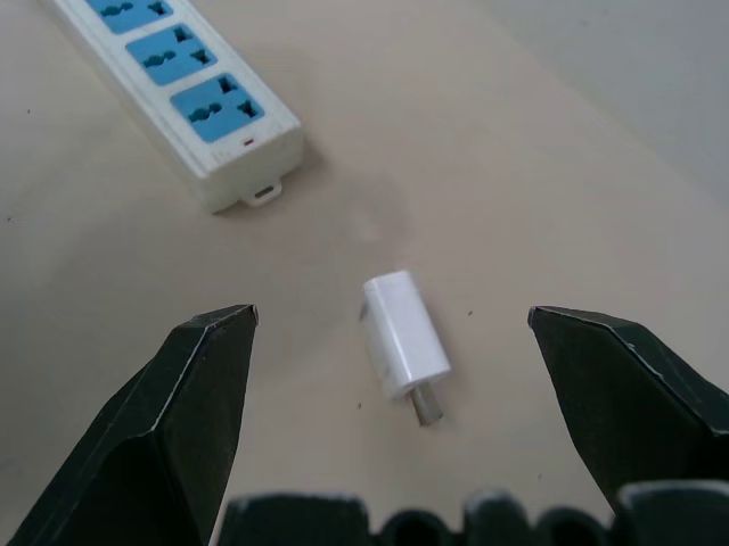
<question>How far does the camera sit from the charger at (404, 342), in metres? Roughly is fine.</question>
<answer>0.18</answer>
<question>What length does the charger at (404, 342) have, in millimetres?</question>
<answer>64</answer>
